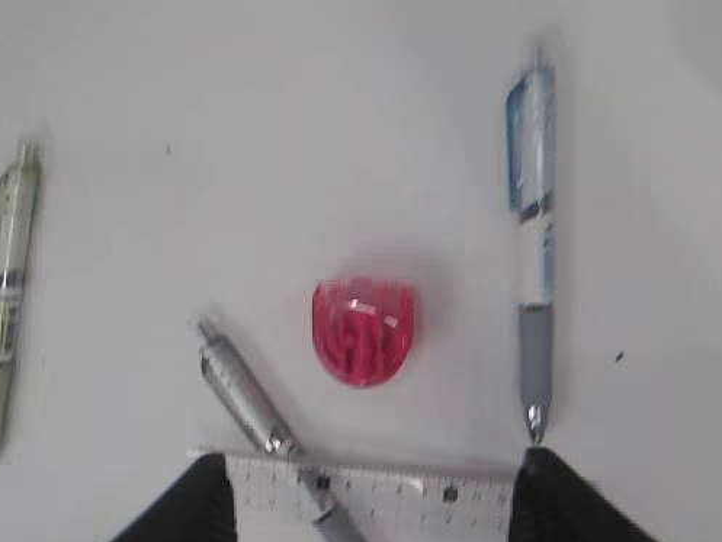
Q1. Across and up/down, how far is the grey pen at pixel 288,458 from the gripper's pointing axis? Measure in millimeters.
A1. left 29 millimeters and down 94 millimeters

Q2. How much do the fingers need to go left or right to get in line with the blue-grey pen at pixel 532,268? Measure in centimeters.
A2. right 6.1 centimeters

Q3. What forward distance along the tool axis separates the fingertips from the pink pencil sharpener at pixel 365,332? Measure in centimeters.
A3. 13.5 centimeters

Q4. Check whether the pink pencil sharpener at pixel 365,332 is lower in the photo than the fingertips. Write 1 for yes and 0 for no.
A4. 0

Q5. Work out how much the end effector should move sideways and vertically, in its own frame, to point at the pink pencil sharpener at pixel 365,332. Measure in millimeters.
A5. right 1 millimeter and down 38 millimeters

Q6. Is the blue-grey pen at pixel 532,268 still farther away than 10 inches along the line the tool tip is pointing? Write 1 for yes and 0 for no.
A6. 0

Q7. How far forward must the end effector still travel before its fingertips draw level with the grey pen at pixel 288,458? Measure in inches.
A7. 5.4 inches

